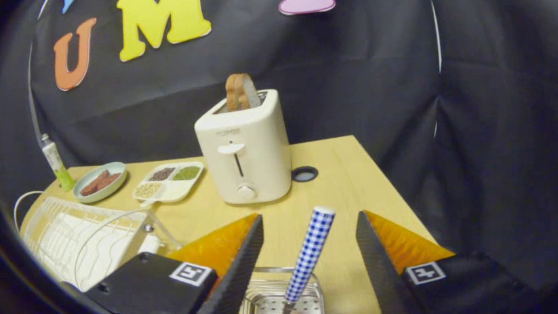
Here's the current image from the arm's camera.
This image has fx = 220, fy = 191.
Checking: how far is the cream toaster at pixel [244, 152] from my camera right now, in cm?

It's roughly 29.9 cm from the lens.

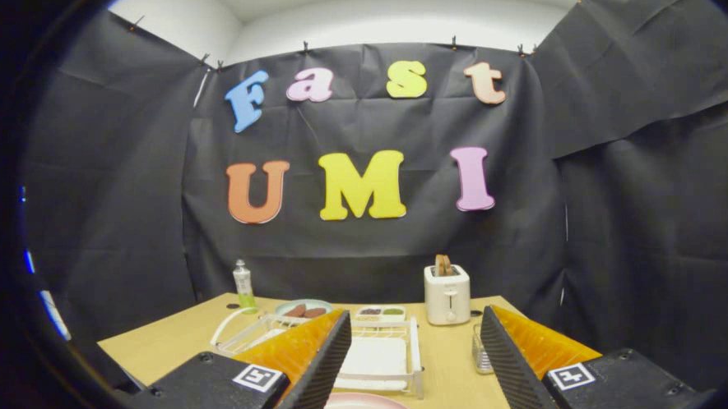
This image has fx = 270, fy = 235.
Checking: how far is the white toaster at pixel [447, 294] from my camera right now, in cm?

It's roughly 64.9 cm from the lens.

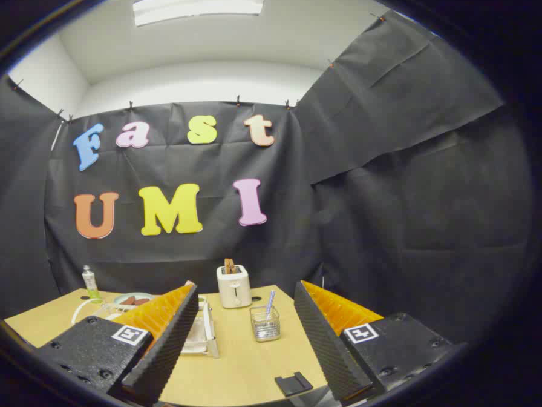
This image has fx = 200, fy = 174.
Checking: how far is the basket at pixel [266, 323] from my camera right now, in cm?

It's roughly 41.1 cm from the lens.

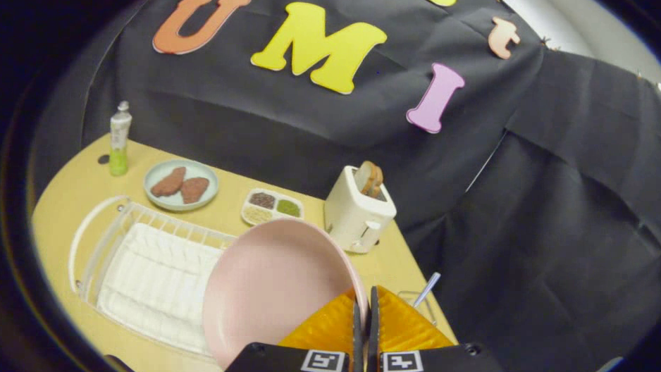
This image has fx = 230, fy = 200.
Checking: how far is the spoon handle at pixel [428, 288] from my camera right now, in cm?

It's roughly 35.3 cm from the lens.

